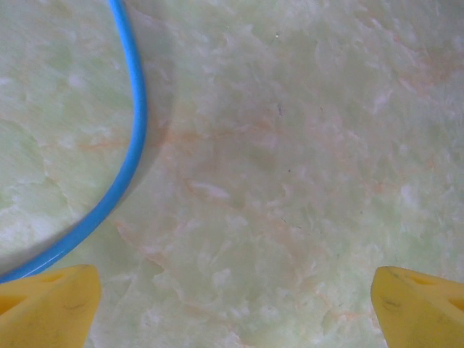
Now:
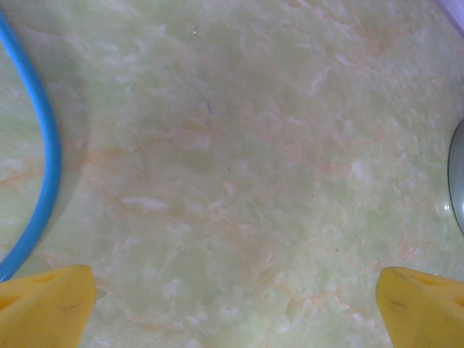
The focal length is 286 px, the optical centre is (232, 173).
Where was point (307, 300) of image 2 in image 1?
[343, 316]
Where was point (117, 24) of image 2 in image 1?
[211, 17]
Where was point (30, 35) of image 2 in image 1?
[137, 16]
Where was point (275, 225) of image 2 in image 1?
[323, 235]
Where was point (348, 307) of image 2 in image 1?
[380, 331]
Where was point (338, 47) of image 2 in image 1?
[403, 72]
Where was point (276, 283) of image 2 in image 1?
[316, 292]
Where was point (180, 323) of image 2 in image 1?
[224, 314]
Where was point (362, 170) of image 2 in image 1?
[410, 196]
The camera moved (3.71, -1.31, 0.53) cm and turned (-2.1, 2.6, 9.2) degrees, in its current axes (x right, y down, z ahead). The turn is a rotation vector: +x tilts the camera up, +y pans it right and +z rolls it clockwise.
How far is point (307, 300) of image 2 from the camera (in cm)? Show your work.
Same point in image 1: (343, 316)
Lens distortion: small
With the camera's turn undone = (343, 316) rotated by (2.1, -2.6, -9.2) degrees = (346, 283)
Disparity in x = 346 - 307 = 39 px
Pixels from centre = 346 - 232 = 114 px
Depth = (focal length × move right - pixels from centre × move ahead) / disparity = (286 × 3.71 - 114 × 0.53) / 39 = (1061.06 - 60.42) / 39 = 1000.64 / 39 = 25.7 cm
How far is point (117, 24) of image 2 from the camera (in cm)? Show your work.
Same point in image 1: (211, 17)
Lens distortion: small
With the camera's turn undone = (211, 17) rotated by (2.1, -2.6, -9.2) degrees = (171, 9)
Disparity in x = 171 - 117 = 54 px
Pixels from centre = 171 - 232 = -61 px
Depth = (focal length × move right - pixels from centre × move ahead) / disparity = (286 × 3.71 - (-61) × 0.53) / 54 = (1061.06 - (-32.33)) / 54 = 1093.39 / 54 = 20.2 cm
